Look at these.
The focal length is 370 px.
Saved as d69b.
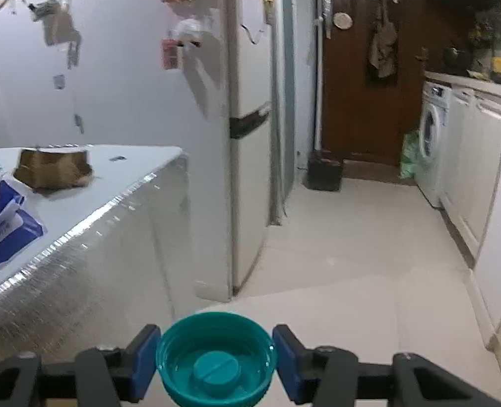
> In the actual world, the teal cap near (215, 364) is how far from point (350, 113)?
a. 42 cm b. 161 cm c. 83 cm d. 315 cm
d.
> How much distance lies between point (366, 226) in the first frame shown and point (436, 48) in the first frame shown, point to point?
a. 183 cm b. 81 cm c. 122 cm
a.
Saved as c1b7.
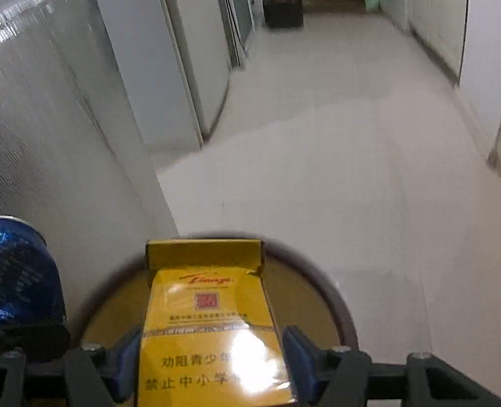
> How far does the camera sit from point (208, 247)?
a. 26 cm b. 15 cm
b.
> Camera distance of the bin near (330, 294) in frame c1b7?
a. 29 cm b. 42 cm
a.
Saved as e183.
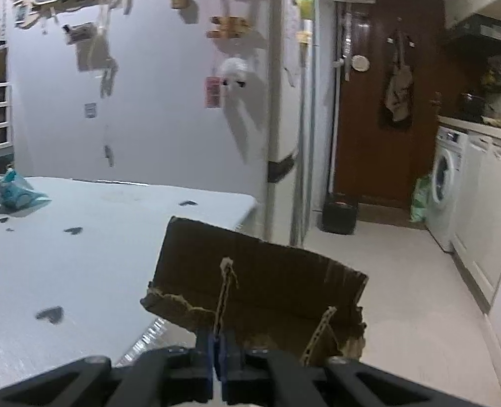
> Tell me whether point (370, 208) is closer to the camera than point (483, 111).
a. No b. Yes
a.
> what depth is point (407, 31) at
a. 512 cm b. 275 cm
b.
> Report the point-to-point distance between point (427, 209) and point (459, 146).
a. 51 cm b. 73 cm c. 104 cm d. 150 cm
b.
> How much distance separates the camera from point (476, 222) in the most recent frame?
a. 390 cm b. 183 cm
b.
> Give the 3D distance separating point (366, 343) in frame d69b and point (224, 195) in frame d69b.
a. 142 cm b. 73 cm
b.
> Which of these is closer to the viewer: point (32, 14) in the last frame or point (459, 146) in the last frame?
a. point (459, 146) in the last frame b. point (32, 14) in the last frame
b.
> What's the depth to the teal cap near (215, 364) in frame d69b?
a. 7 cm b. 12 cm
b.
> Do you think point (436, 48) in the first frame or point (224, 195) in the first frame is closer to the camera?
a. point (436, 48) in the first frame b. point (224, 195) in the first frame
b.
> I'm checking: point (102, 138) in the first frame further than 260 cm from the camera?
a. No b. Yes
a.
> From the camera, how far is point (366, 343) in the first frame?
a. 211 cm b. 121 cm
b.
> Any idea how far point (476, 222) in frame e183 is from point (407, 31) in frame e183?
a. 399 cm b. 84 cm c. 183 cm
c.
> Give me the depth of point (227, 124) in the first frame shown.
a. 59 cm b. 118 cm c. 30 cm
b.
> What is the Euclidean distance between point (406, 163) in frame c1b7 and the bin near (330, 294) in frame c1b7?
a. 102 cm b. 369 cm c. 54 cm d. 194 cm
a.
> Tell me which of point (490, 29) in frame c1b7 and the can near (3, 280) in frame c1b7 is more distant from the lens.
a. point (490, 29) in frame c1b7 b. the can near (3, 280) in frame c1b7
a.
